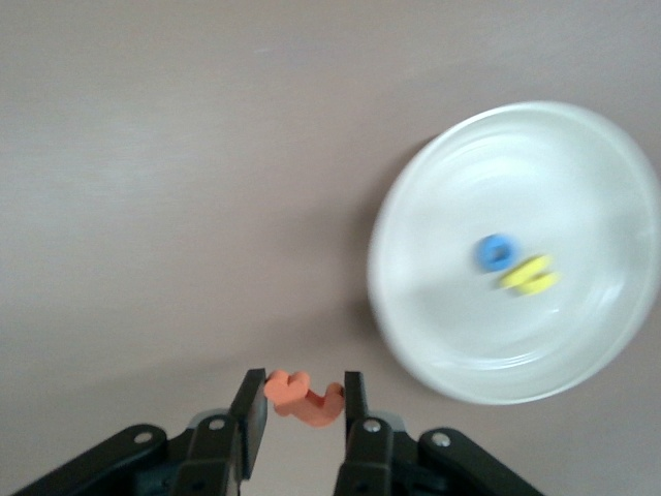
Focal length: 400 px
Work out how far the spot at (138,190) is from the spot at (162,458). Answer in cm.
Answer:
approx. 18.7 centimetres
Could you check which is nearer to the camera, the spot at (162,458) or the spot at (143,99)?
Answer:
the spot at (162,458)
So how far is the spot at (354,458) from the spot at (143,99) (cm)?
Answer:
approx. 23.6 centimetres
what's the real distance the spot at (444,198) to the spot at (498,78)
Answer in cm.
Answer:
approx. 8.7 centimetres
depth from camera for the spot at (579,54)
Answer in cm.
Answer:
approx. 26.5 centimetres
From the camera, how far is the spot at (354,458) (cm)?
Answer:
approx. 10.1 centimetres
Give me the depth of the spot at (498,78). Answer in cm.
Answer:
approx. 26.2 centimetres
